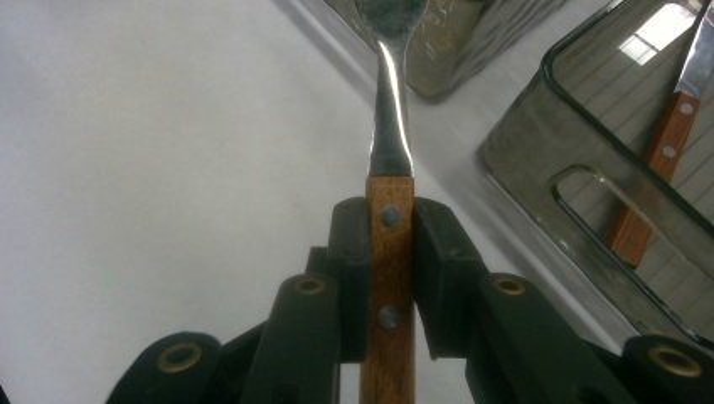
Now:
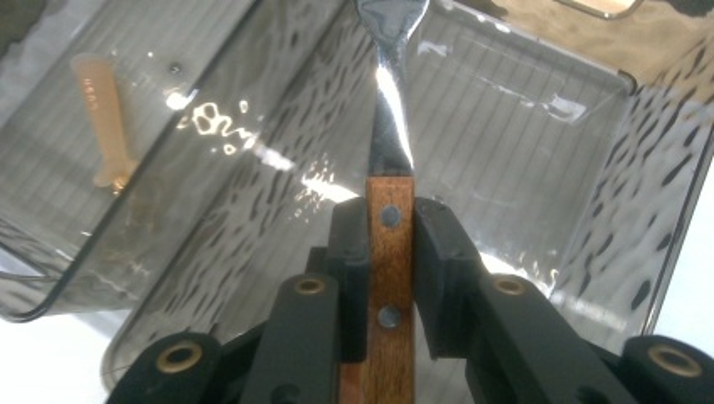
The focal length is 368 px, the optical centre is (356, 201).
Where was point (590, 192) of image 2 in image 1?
out of view
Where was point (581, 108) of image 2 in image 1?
out of view
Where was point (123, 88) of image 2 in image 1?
out of view
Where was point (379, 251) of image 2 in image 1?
moved
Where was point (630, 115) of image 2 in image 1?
out of view
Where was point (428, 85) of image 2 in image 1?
out of view
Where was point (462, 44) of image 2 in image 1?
out of view
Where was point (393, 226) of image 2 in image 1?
moved
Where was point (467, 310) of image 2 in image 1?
on the gripper
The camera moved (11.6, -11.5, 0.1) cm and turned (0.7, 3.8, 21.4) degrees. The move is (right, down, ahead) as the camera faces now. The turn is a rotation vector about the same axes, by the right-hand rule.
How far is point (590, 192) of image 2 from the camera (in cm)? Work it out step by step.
In image 1: out of view, so can't triangulate
Depth by eye: about 20.3 cm
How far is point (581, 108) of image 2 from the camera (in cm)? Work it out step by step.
In image 1: out of view, so can't triangulate
Depth by eye: about 21.7 cm
